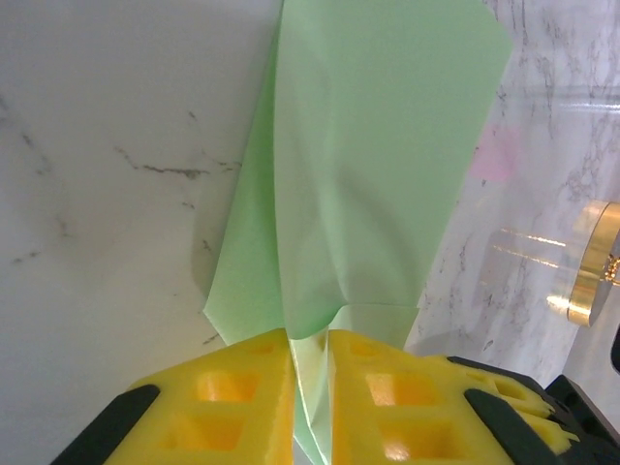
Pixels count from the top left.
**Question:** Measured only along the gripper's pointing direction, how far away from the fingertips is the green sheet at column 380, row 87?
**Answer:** 45 mm

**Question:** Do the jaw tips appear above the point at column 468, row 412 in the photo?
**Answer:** Yes

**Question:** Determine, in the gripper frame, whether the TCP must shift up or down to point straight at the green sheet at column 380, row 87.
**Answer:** Up

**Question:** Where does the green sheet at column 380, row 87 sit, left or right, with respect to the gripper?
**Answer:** Right

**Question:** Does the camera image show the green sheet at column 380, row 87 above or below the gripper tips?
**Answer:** Above

